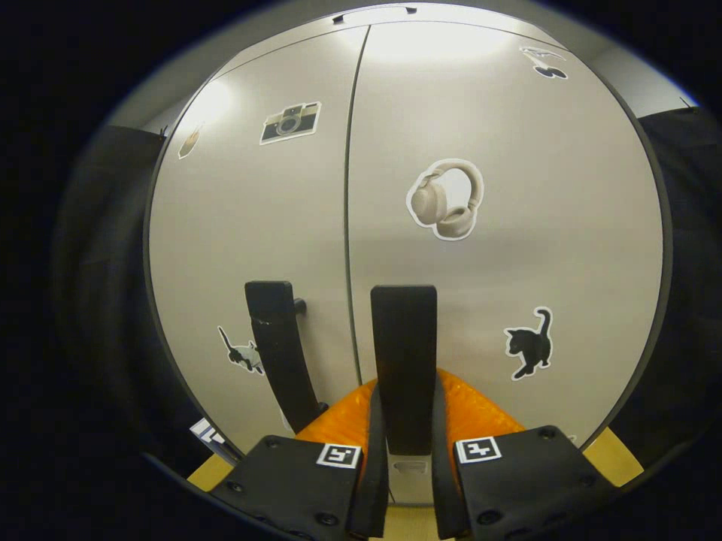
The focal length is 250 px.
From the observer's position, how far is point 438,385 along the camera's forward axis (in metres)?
0.112

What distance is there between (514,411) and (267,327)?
0.197 m

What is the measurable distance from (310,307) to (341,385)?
7.2cm

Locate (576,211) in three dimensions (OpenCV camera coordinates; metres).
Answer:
(0.141, -0.048, 0.108)

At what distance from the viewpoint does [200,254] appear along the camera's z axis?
0.196 metres

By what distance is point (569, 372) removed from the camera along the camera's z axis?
0.118 m

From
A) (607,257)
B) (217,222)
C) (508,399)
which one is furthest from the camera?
(217,222)

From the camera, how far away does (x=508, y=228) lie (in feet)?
0.409

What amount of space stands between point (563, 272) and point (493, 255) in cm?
5.4

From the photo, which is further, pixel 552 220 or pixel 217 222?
pixel 217 222

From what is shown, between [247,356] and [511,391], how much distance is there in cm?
22.6

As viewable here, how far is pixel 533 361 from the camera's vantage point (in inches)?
4.98

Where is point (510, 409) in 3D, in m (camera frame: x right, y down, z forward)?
(0.113, 0.128, 0.134)

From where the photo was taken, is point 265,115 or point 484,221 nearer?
point 484,221

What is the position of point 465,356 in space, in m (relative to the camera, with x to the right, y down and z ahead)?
(0.068, 0.066, 0.141)

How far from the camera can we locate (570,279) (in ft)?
0.376

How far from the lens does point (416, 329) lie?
110 mm

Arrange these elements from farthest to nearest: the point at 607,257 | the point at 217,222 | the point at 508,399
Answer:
1. the point at 217,222
2. the point at 508,399
3. the point at 607,257

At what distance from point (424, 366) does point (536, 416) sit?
5.66 inches

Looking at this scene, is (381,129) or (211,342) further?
(211,342)

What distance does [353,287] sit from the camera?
15.6cm

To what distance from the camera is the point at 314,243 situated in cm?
16.3

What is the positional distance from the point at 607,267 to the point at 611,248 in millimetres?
17
